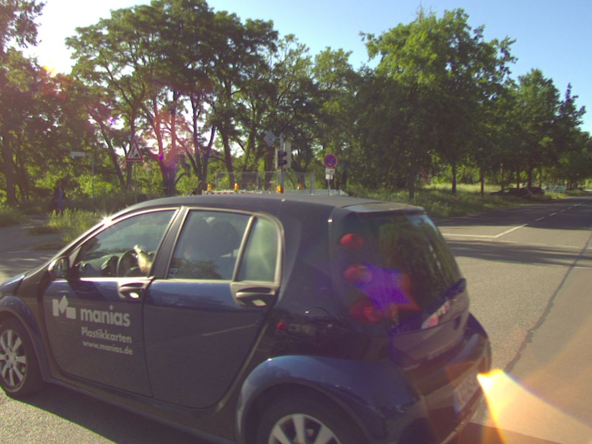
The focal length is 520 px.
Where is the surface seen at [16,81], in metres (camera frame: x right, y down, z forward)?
(-16.95, -8.29, 29.16)

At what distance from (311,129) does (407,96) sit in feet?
42.0

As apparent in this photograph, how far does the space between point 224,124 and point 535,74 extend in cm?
5101

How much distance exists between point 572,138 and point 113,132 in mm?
58794

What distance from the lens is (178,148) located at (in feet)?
135

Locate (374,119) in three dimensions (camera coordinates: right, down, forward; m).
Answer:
(4.61, -5.99, 32.18)

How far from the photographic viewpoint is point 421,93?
2807 cm

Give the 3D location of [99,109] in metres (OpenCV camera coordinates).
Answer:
(-13.39, -7.45, 33.59)

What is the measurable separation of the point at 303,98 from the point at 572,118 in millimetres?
45040

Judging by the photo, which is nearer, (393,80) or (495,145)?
(393,80)

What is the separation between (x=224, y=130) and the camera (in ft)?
128

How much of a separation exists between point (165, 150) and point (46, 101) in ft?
43.5

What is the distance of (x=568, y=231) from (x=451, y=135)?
1187 cm

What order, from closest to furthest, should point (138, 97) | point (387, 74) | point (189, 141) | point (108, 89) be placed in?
point (387, 74) < point (138, 97) < point (108, 89) < point (189, 141)

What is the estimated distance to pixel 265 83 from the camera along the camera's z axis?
4045 centimetres

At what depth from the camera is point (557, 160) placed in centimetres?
6414

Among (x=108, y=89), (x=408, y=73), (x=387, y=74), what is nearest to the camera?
(x=408, y=73)

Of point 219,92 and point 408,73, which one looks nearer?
point 408,73

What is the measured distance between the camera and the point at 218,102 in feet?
153

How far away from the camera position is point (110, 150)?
36.2m

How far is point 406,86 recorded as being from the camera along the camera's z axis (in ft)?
92.4

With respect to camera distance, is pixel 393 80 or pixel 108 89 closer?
pixel 393 80

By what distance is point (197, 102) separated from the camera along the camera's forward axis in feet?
135
